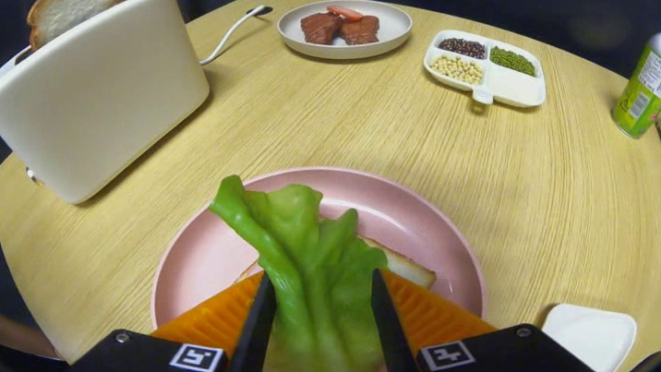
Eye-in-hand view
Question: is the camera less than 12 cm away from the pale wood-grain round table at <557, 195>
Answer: no

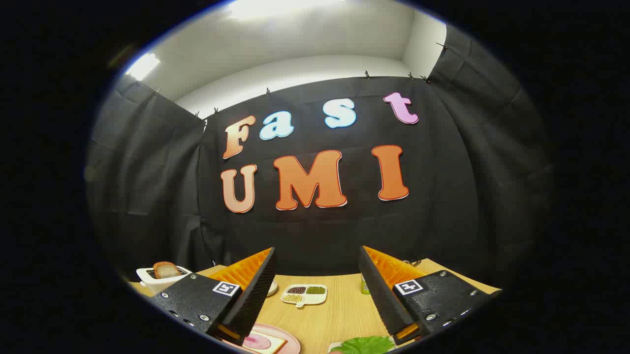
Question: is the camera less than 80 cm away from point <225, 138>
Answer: no

